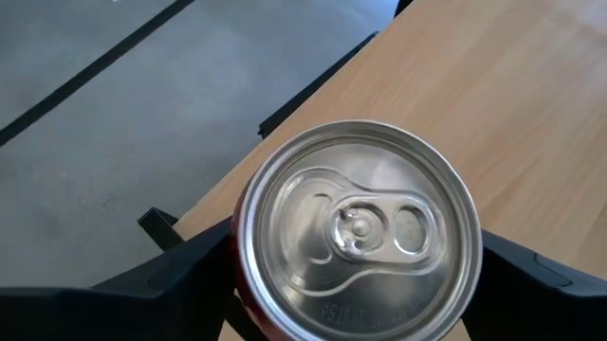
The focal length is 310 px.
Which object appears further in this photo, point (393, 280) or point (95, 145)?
point (95, 145)

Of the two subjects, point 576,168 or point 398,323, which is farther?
point 576,168

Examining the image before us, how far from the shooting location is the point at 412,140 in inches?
3.31

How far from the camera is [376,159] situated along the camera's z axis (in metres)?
0.083

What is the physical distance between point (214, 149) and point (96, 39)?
0.832 m

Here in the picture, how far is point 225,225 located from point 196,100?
4.421 ft

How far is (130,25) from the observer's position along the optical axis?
145.3 cm

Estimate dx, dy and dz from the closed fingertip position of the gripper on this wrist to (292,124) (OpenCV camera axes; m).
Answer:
(-0.020, -0.054, 0.109)

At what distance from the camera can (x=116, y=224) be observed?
3.757ft

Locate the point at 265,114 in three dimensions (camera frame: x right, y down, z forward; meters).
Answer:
(-0.175, -0.253, 1.305)

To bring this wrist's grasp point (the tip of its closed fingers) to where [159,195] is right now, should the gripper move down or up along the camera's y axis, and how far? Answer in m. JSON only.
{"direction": "down", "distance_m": 0.065}

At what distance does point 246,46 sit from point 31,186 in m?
1.048

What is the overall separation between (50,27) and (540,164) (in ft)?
6.486

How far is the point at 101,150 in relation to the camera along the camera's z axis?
48.94 inches

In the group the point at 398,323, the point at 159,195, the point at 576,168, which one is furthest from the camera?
the point at 159,195

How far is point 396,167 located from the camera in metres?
0.083

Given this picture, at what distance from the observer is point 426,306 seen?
0.223 feet

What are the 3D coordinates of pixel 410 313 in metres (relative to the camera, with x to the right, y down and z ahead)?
(0.023, 0.031, 0.068)

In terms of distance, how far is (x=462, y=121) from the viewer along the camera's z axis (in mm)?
217

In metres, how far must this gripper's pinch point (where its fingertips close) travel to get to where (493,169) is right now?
0.152

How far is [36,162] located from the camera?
4.023 feet

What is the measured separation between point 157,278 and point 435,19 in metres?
0.273

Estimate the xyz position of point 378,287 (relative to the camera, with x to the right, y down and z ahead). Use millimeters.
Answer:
(17, 26, 70)

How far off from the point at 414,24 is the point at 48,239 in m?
1.412

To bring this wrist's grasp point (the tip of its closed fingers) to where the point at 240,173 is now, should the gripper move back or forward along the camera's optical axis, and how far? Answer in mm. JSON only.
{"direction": "forward", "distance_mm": 101}

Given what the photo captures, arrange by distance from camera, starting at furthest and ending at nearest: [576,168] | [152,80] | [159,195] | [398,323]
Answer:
[152,80], [159,195], [576,168], [398,323]
